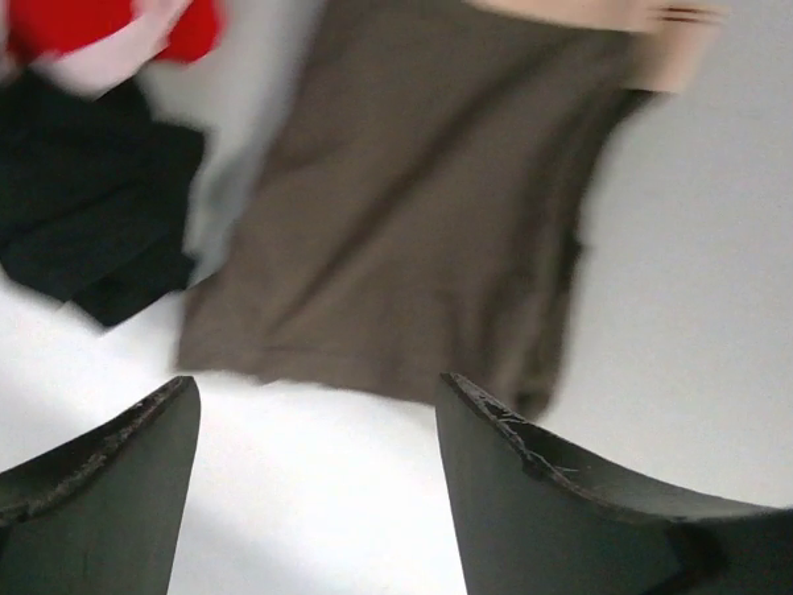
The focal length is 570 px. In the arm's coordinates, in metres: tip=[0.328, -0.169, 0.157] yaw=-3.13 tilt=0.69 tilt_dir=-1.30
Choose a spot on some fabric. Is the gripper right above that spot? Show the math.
Fabric: at (46, 174)
Going straight down, the gripper lands at: (377, 297)
Error right in the image ≈ -0.159 m
Error up in the image ≈ 0.062 m
Image right, in the arm's axes = (cos(yaw), sin(yaw)) = (cos(-3.13), sin(-3.13)) = (-1.000, -0.012)
Image up, in the arm's axes = (-sin(yaw), cos(yaw)) = (0.012, -1.000)
Move = error right · image right + error up · image up = -0.159 · (-1.000, -0.012) + 0.062 · (0.012, -1.000) = (0.160, -0.060) m
Target = tip + move = (0.328, -0.169) + (0.160, -0.060) = (0.488, -0.229) m
Length of the move = √(0.160² + (-0.060)²) = 0.171 m
Lined up (within 0.02 m)? 0.171 ≥ 0.02, so no
